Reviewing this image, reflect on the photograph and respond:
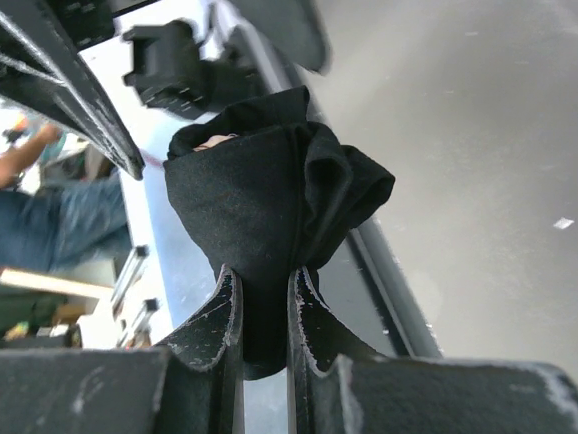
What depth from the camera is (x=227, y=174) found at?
126mm

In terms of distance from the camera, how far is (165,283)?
0.738 m

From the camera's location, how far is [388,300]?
337 millimetres

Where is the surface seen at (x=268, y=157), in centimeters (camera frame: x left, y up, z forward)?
(0.7, 1.9, 12.4)

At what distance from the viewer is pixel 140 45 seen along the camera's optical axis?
0.395 metres

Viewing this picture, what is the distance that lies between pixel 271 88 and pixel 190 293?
36.1cm

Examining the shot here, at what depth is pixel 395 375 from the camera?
0.107 ft

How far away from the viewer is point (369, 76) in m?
0.346

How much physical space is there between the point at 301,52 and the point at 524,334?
21.7 cm

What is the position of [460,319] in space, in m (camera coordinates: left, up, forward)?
(-0.123, -0.073, 0.281)

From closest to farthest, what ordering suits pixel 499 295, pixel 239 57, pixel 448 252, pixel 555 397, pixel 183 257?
pixel 555 397 < pixel 499 295 < pixel 448 252 < pixel 239 57 < pixel 183 257

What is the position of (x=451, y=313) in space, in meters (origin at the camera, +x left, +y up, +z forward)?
(-0.118, -0.070, 0.286)

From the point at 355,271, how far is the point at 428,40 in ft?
0.654

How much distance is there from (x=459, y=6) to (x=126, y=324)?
0.880m

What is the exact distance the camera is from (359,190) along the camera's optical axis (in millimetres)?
130

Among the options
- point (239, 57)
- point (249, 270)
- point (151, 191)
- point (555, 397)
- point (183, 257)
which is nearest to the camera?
point (555, 397)

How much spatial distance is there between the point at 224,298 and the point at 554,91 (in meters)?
0.237

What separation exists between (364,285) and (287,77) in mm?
247

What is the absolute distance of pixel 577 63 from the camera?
224 mm

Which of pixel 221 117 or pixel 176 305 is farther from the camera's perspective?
pixel 176 305

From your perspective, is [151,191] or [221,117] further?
[151,191]

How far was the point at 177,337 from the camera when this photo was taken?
3.11 inches

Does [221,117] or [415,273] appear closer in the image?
[221,117]
